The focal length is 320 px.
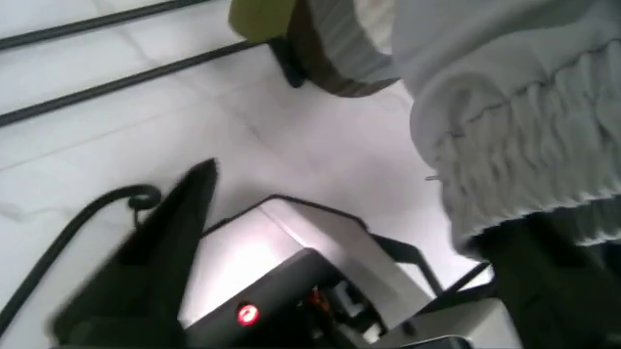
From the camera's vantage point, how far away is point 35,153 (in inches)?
23.40

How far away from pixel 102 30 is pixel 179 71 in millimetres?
175

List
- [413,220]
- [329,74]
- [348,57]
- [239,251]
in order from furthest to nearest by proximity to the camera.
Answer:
[413,220] > [329,74] > [348,57] > [239,251]

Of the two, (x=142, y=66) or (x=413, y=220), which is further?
(x=413, y=220)

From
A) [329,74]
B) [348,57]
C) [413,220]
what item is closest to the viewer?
[348,57]

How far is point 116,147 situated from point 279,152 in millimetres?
341

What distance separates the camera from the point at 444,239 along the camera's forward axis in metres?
0.86

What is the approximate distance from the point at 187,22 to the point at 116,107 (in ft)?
0.84

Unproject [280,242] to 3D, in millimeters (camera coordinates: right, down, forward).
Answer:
(-44, 99, 458)

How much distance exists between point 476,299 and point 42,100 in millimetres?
798

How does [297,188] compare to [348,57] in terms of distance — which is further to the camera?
[297,188]

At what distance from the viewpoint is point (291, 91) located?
2.613 ft

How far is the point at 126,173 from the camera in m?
0.64

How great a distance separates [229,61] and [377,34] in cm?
39.0

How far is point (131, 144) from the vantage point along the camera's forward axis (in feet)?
2.15

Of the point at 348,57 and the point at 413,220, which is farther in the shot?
the point at 413,220

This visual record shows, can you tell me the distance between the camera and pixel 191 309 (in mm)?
405

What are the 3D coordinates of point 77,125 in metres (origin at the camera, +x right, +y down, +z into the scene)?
(-0.464, -0.097, 0.627)

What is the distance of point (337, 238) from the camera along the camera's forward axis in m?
0.49

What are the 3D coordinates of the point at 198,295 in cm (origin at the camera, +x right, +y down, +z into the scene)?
(-14.7, 15.9, 41.2)

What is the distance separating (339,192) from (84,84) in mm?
602

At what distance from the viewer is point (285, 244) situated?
460mm

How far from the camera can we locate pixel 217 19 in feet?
2.52
